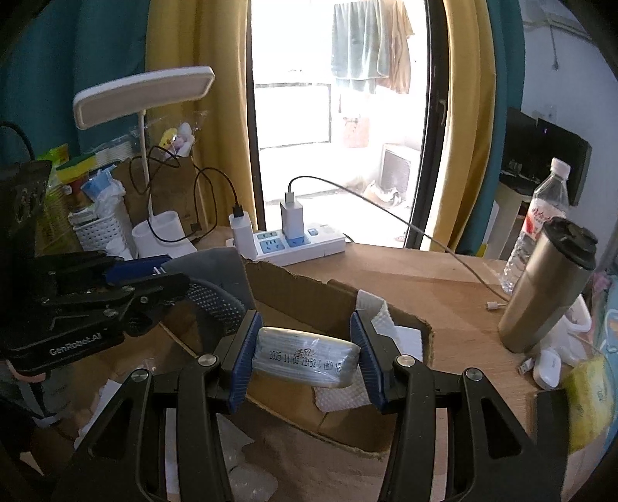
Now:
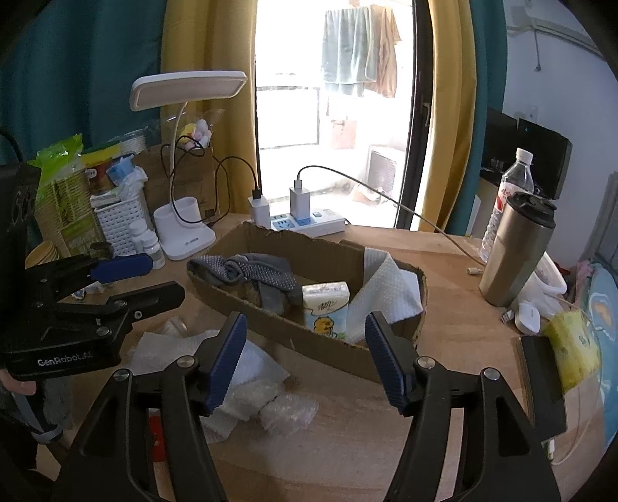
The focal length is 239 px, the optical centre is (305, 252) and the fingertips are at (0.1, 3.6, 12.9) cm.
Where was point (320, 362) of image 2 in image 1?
[293, 426]
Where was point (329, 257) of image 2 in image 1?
[314, 299]
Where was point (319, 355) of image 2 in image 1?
[292, 419]
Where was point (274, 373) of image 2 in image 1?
[235, 439]
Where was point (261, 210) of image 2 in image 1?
[241, 232]
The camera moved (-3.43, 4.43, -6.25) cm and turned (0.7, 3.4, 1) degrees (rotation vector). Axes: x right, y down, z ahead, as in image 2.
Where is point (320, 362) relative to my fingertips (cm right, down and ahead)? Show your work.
Match in image 1: (293, 426)
Lens distortion: too large to triangulate
Depth by eye ≈ 23.6 cm
Right of the camera ≈ 1.6 cm
Down from the camera ≈ 11.7 cm
Offset = (right, down, depth) - fingertips = (1.6, 11.7, 23.6) - (0.1, 3.6, 12.9) = (1.5, 8.1, 10.7) cm
If I closed now, would that point be between the fingertips? no
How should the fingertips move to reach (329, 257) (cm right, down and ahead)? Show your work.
Match in image 1: (314, 299)
Lens distortion: small
With the camera's turn undone = (314, 299) rotated by (-0.7, -3.4, -1) degrees = (301, 302)
Disparity in y = 302 - 257 = 45 px
Pixels from centre = 302 - 252 = 50 px
Depth = (focal length * move down - pixels from centre * move ahead) / disparity = (239 * 4.43 - 50 * (-6.25)) / 45 = (1058.77 - (-312.5)) / 45 = 1371.27 / 45 = 30.5 cm
Right of the camera = (x - centre x) * depth / focal length = (329 - 305) * 30.5 / 239 = 3.1 cm
Down from the camera = (y - centre y) * depth / focal length = (257 - 252) * 30.5 / 239 = 0.6 cm
Offset = (right, down, depth) - fingertips = (3.1, 0.6, 30.5) - (0.1, 3.6, 12.9) = (3.0, -3.0, 17.6) cm
If I closed now, would that point be between the fingertips? no
